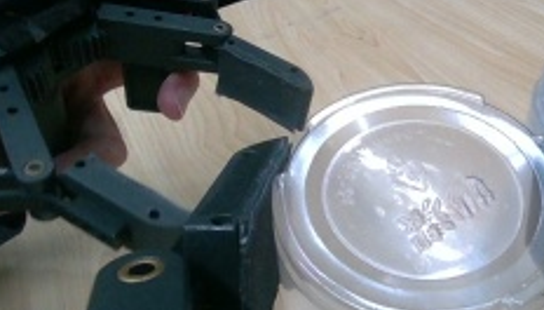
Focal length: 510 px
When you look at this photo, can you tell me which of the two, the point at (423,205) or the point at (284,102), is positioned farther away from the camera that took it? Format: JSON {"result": "point at (284,102)"}
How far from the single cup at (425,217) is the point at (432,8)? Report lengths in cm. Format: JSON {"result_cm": 48.3}
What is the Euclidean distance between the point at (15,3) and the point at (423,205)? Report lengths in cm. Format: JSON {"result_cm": 16.9}
